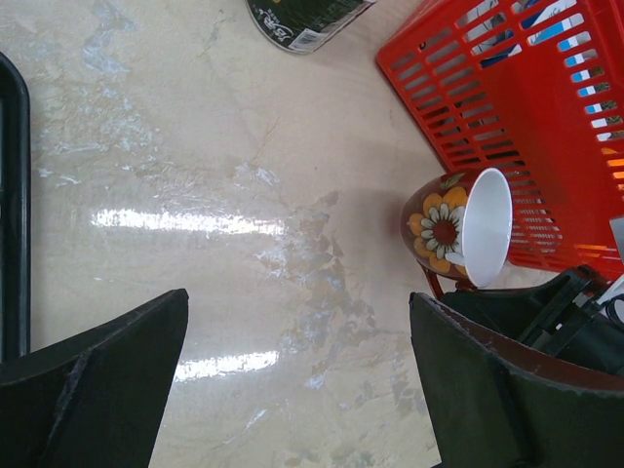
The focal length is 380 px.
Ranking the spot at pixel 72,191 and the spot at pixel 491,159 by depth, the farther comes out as the spot at pixel 491,159.
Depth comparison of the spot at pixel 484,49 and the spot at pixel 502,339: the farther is the spot at pixel 484,49.
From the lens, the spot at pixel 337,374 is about 16 inches away.
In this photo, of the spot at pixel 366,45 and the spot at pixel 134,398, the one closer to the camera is the spot at pixel 134,398.
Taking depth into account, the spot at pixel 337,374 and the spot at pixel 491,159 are 12 inches apart.
